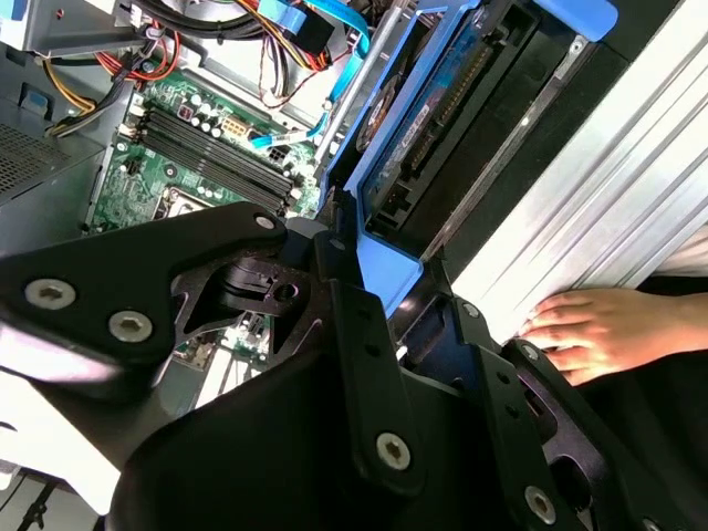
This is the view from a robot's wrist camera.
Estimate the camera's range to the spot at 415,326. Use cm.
Looks like 13.3 cm.
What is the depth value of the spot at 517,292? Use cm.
I'd say 47.2 cm.
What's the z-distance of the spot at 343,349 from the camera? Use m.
I'd estimate 0.079 m.
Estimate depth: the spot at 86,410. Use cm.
Around 6.2 cm.
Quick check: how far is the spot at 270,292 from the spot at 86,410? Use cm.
Around 5.0 cm, point to point.
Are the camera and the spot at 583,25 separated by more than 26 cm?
no
